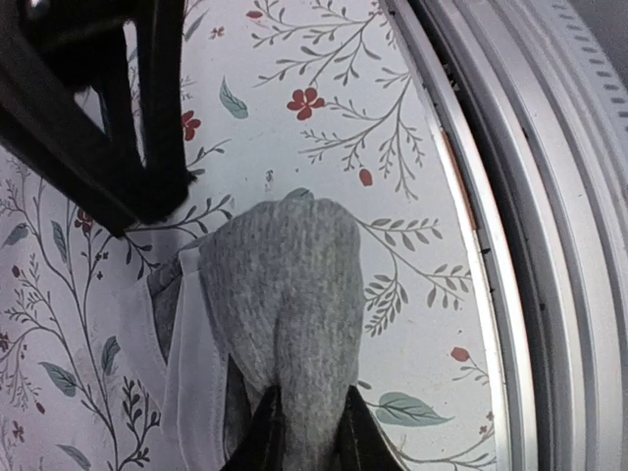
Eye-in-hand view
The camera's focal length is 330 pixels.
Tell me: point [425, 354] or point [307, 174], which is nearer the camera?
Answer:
Point [425, 354]
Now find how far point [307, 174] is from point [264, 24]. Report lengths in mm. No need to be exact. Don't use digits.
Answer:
One hundred five millimetres
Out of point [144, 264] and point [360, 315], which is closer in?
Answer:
Point [360, 315]
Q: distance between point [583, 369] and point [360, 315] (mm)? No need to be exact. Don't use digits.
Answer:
One hundred thirty-three millimetres
